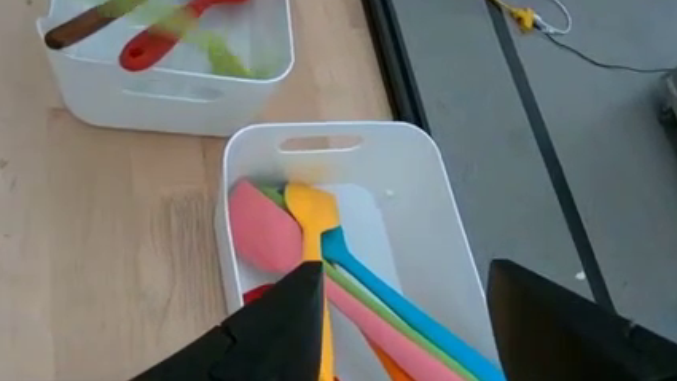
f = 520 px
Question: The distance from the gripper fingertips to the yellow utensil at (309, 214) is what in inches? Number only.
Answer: 8.5

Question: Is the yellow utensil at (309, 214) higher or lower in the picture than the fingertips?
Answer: higher

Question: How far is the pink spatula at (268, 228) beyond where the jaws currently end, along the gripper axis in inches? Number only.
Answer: 7.6

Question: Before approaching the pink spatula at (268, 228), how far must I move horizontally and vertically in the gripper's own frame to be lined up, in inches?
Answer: 2.5 to the left / 2.9 down

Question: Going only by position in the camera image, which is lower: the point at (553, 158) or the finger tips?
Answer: the finger tips

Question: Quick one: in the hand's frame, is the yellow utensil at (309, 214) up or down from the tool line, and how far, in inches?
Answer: 2.7 down

